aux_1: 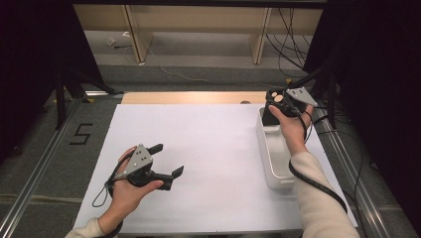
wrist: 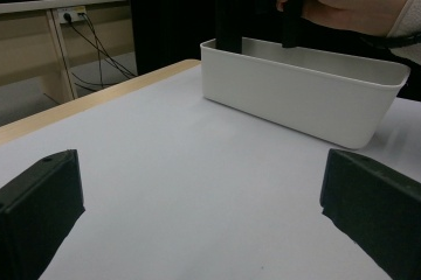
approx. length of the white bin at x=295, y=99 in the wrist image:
25.7 centimetres.
